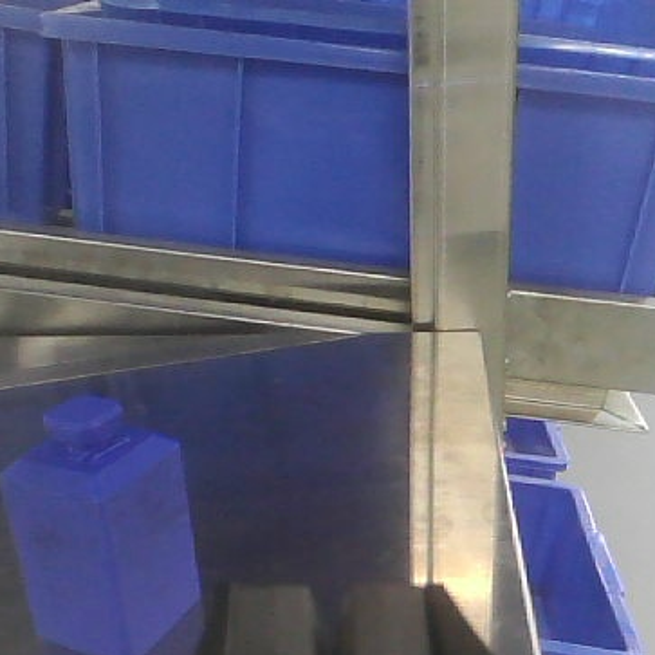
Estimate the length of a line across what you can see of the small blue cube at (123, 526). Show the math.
Real span ≈ 5.9 cm
Endpoints: (17, 544), (188, 516)
Span in pixels = √((188 − 17)² + (544 − 516)²) = 173 px
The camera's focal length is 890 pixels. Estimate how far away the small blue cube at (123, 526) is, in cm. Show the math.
Depth = focal length × real span / span in pixels = 890 × 5.9 / 173 = 30.4 cm
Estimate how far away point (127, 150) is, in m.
0.639
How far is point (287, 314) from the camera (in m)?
0.627
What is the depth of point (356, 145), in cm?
62.1
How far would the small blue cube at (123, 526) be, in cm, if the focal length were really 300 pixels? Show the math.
Depth = focal length × real span / span in pixels = 300 × 5.9 / 173 = 10.2 cm
